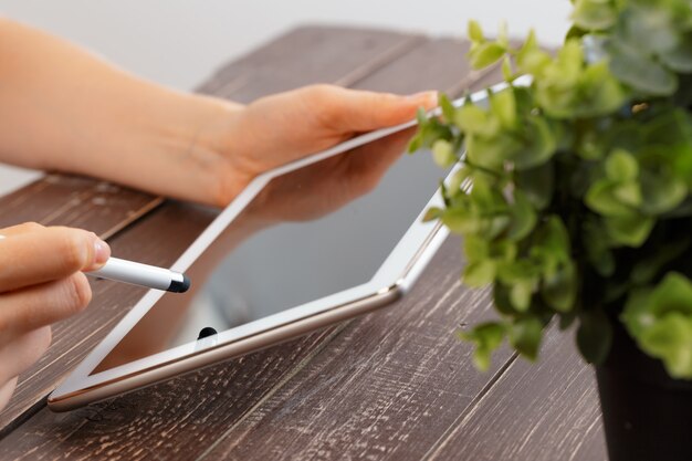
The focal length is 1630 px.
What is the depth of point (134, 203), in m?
0.820
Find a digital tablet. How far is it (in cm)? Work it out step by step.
Position in the image: (280, 265)
Opposite edges: (51, 408), (482, 96)
Apparent span = √((482 − 51)² + (408 − 96)²) = 532 px
Actual span ≈ 21.9 cm
Distance from the camera = focal length × actual span ÷ apparent span = 1630 × 21.9 ÷ 532 = 67.1 cm
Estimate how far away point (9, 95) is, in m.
0.872
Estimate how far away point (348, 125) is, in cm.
77.5
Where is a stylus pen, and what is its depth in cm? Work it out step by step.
Position in the image: (143, 275)
Opposite edges: (86, 272), (189, 284)
Apparent span = √((189 − 86)² + (284 − 272)²) = 104 px
Actual span ≈ 4.2 cm
Distance from the camera = focal length × actual span ÷ apparent span = 1630 × 4.2 ÷ 104 = 65.8 cm
